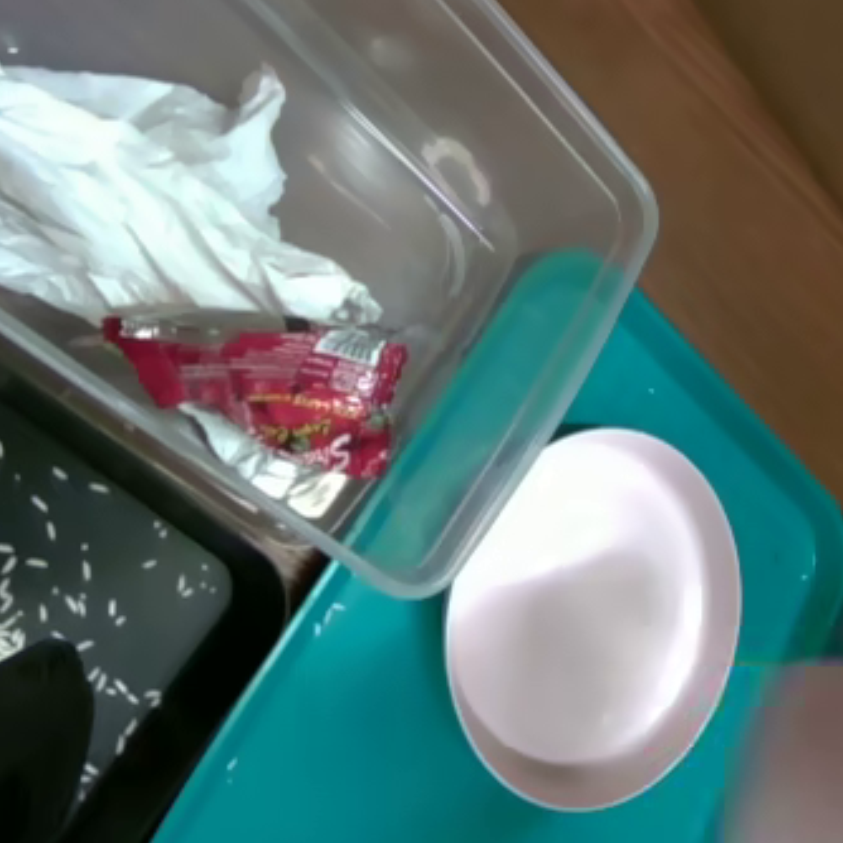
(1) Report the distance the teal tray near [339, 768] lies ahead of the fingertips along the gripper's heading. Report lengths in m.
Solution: Around 0.175 m to go.
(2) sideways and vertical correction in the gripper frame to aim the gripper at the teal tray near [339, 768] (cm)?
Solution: Shift 6.3 cm to the left and 22.7 cm down.
